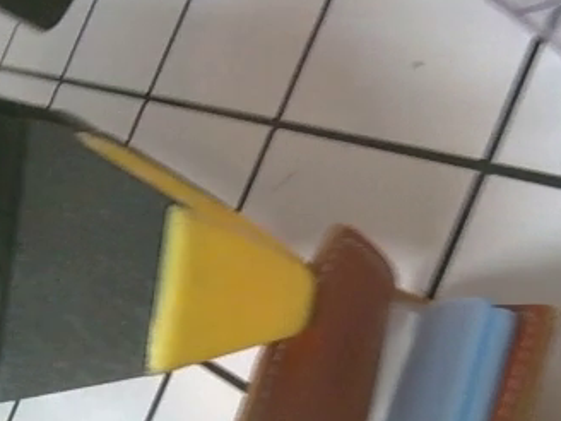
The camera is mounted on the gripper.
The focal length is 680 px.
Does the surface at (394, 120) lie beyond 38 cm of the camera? No.
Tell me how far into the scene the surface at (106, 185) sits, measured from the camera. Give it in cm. 13.3 cm.
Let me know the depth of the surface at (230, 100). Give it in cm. 31.0 cm.
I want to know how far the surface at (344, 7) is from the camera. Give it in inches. 11.1 in.
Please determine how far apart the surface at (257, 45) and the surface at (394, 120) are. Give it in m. 0.093 m.
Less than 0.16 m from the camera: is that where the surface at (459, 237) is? No.
